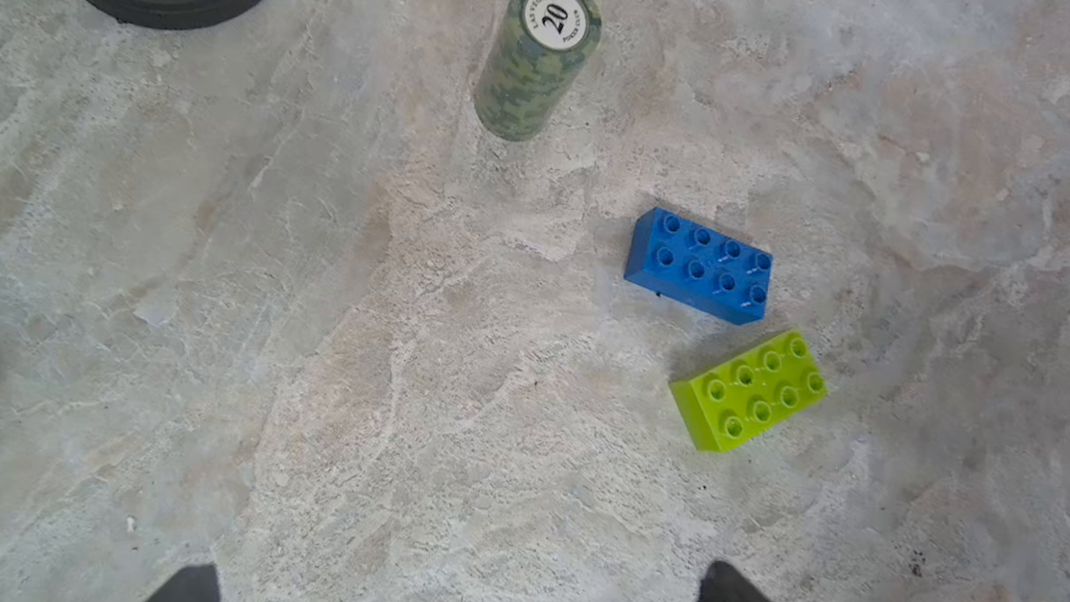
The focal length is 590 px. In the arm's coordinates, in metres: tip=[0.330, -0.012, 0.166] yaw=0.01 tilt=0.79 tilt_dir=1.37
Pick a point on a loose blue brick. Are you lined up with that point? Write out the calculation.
Loose blue brick: at (701, 264)
Going straight down, the gripper lands at: (382, 500)
Gap right in the picture ≈ 0.140 m
Gap up in the picture ≈ 0.093 m
Picture right, in the arm's axes = (cos(yaw), sin(yaw)) = (cos(0.01), sin(0.01)) = (1.000, 0.010)
Picture up, in the arm's axes = (-sin(yaw), cos(yaw)) = (-0.010, 1.000)
Move = gap right · picture right + gap up · picture up = 0.140 · (1.000, 0.010) + 0.093 · (-0.010, 1.000) = (0.139, 0.094) m
Target = tip + move = (0.330, -0.012) + (0.139, 0.094) = (0.469, 0.082) m
Distance to move = √(0.139² + 0.094²) = 0.168 m
Lined up (within 0.02 m)? 0.168 ≥ 0.02, so no
